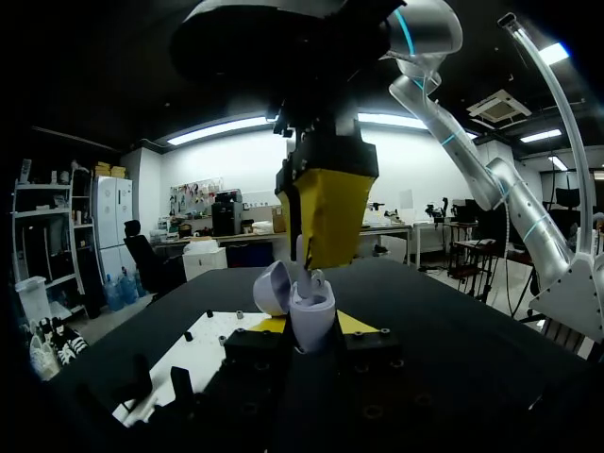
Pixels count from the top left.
> Which is the more distant of point x=322, y=245 and point x=156, y=147? Return JSON.
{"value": "point x=156, y=147"}
> depth from camera for point x=400, y=170
(in meters) Return JSON.
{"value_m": 3.09}
> how far is point x=322, y=245 from point x=216, y=112 in real life
(in meters) Return JSON.
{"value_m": 3.55}
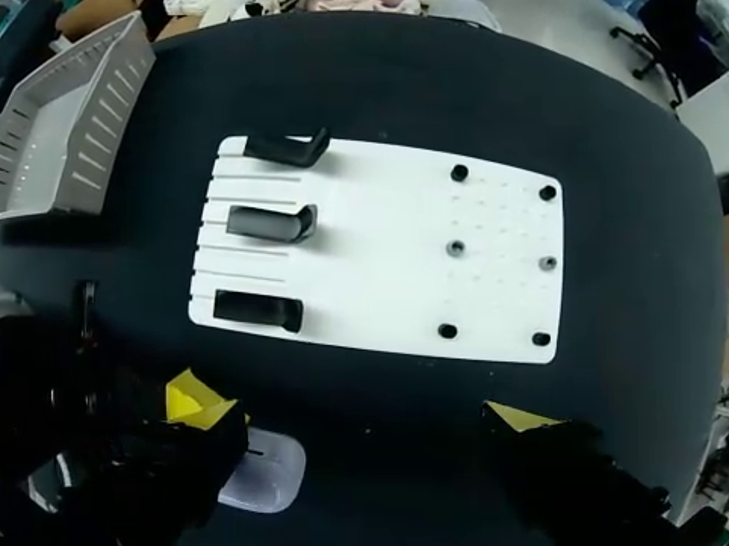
> depth from camera for point x=295, y=26
(in meters) Return JSON.
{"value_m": 0.27}
> how far is point x=217, y=375 from point x=353, y=331 in real life
(in meters) Return JSON.
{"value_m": 0.12}
